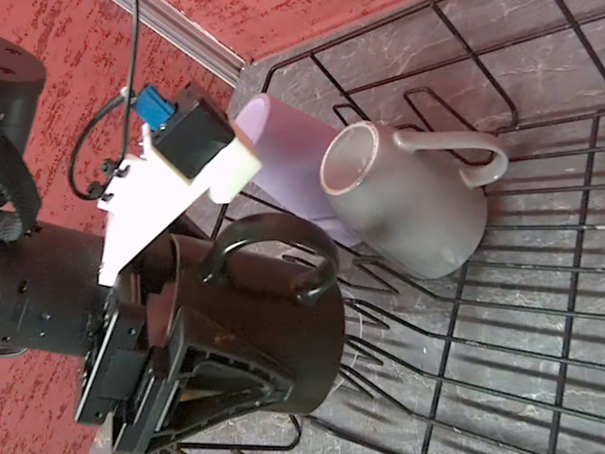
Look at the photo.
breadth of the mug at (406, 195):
0.083 meters
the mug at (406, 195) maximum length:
0.121 meters
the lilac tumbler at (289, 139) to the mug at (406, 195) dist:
0.110 meters
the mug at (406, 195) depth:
0.361 meters
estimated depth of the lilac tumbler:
0.432 meters
